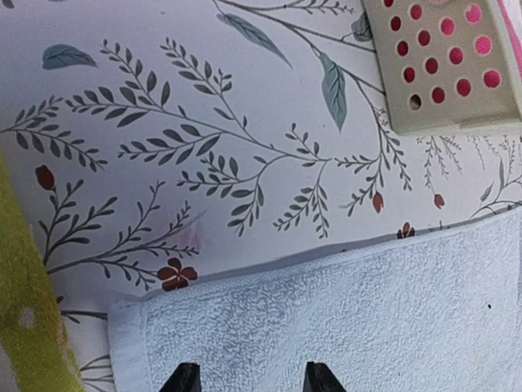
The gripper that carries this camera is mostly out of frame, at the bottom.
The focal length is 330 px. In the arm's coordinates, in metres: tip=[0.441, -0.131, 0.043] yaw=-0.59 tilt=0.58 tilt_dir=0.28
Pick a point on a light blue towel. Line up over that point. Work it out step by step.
Light blue towel: pixel (437, 326)
Where the gripper would land: (215, 333)
Offset right in the image: about 0.154 m
Offset up in the image: about -0.029 m (measured in the arm's xy plane; from this camera angle, the point appears above the landing spot)
Image right, in the arm's axes = (cos(yaw), sin(yaw)) = (cos(-0.59), sin(-0.59)) = (0.831, -0.556)
Image up, in the arm's axes = (-sin(yaw), cos(yaw)) = (0.556, 0.831)
Move = offset right * image right + offset up * image up = 0.154 * (0.831, -0.556) + (-0.029) * (0.556, 0.831) = (0.112, -0.110) m
Goal = tip + move = (0.441, -0.131) + (0.112, -0.110) = (0.553, -0.241) m
Distance to move = sqrt(0.112^2 + (-0.110)^2) = 0.157 m
Lined up to begin with (within 0.02 m)? 0.157 >= 0.02, so no
